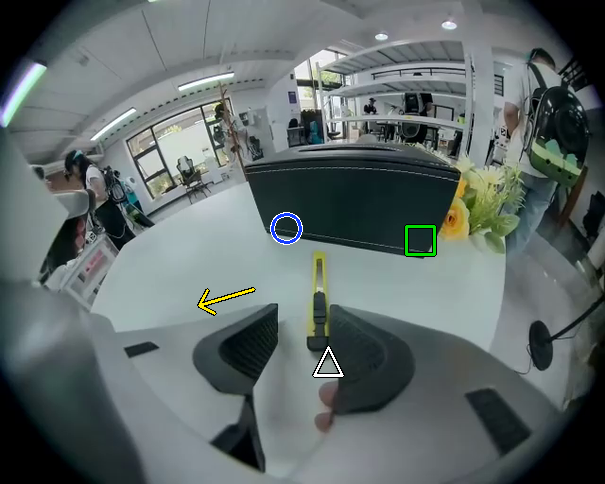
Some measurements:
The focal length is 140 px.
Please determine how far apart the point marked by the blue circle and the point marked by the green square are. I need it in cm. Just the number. 13.9
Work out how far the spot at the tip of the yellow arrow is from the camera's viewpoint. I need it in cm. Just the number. 12.1
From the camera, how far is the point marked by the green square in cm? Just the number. 10.8
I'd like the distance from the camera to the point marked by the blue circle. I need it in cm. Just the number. 16.8
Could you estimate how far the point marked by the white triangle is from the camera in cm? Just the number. 7.8
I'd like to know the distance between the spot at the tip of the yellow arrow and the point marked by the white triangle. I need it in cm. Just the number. 13.2
